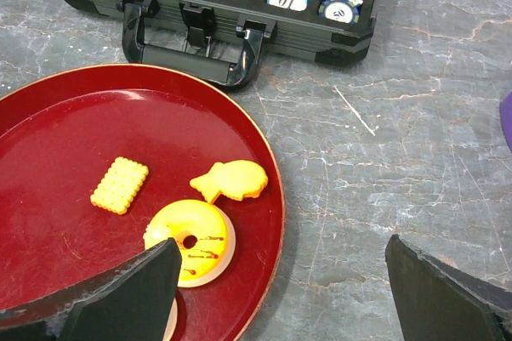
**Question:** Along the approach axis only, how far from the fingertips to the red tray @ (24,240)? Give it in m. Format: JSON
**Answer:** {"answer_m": 0.086}

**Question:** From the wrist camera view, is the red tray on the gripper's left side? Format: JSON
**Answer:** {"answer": true}

